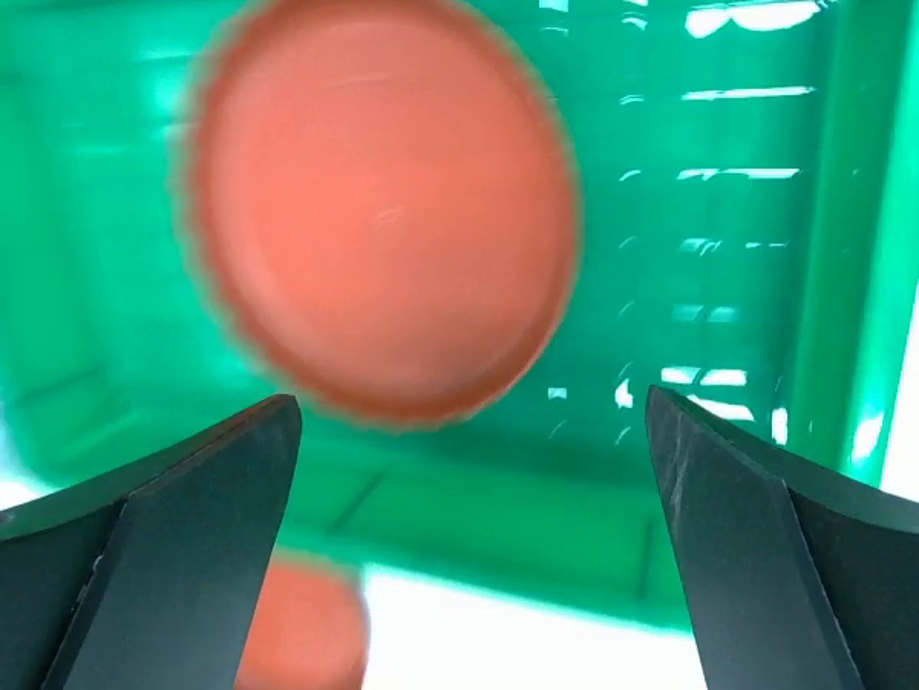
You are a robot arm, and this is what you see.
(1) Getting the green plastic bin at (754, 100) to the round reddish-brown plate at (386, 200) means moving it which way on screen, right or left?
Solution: Left.
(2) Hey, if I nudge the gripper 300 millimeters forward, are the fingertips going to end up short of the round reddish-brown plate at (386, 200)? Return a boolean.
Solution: False
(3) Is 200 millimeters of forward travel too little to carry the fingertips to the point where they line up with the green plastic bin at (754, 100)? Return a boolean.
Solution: False
